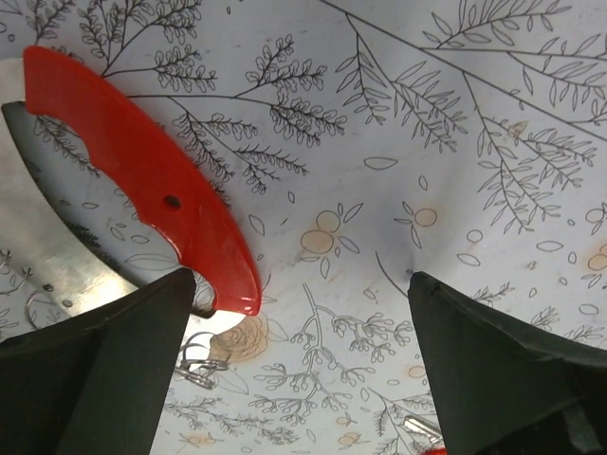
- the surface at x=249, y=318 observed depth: 0.166m
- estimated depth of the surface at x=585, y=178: 0.131m
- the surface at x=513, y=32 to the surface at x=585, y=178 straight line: 0.061m
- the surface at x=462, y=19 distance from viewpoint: 0.106m
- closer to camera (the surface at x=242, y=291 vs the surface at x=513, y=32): the surface at x=513, y=32
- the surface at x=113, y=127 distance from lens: 0.116m
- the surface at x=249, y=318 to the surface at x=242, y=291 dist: 0.019m
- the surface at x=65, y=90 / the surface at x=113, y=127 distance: 0.016m
